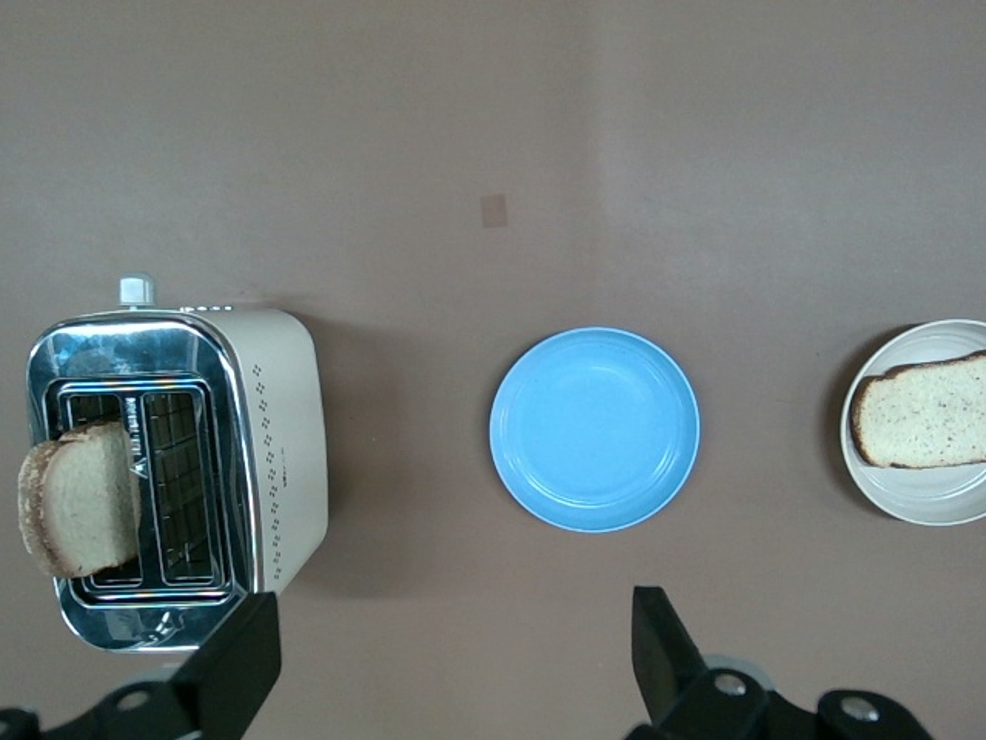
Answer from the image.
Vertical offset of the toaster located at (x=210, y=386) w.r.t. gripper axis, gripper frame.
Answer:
3.5 centimetres up
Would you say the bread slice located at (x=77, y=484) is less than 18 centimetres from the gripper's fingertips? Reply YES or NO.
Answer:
NO
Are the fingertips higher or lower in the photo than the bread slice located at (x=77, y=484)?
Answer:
lower
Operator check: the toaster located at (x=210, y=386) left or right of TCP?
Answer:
left
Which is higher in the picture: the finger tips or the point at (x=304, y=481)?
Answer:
the point at (x=304, y=481)
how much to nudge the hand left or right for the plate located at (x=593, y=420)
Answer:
10.2 centimetres right
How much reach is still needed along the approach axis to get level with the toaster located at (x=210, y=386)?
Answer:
roughly 24.4 centimetres
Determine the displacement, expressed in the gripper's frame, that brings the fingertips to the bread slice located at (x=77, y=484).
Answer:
26.9 centimetres left, 3.0 centimetres down and 22.6 centimetres forward
